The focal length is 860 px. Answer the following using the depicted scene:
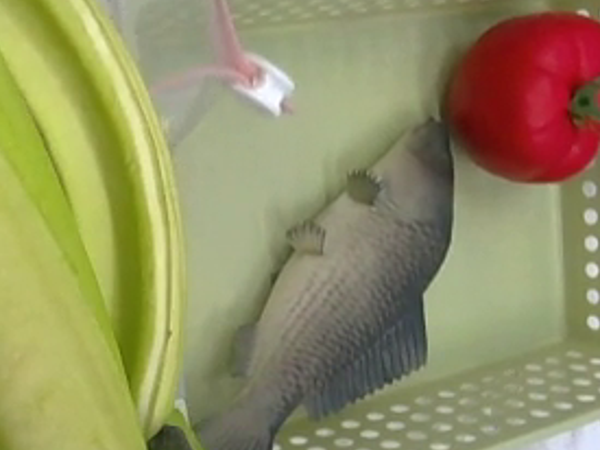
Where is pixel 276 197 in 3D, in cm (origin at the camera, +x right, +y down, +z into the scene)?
(-1.2, -1.2, 41.7)

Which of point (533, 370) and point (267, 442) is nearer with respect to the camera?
point (267, 442)

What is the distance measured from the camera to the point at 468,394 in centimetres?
44.9

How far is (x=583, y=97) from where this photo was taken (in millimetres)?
424

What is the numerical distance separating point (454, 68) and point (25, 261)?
407mm

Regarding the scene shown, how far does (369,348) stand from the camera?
15.55 inches

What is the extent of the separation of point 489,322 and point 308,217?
13.1 cm

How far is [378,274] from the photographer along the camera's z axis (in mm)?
399

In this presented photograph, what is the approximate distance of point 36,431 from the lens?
0.08 metres

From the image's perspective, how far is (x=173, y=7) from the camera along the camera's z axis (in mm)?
301

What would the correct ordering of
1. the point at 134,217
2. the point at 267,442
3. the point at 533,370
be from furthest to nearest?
the point at 533,370 → the point at 267,442 → the point at 134,217

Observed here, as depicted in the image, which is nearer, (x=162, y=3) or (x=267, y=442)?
(x=162, y=3)

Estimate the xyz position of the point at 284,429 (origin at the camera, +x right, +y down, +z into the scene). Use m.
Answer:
(-0.007, 0.101, 0.420)

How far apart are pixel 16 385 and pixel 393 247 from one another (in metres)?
0.33

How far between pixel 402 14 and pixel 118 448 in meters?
0.39

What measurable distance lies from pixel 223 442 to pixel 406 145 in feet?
0.54

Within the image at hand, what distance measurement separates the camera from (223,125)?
1.314ft

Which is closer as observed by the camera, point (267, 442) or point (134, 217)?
point (134, 217)

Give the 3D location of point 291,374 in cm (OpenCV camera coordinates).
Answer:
(-0.4, 6.5, 37.5)

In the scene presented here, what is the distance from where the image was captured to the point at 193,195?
0.40 metres

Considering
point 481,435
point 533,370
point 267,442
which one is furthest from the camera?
point 533,370

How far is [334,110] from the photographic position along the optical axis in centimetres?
43.2

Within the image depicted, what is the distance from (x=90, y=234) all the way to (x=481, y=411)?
0.33 meters
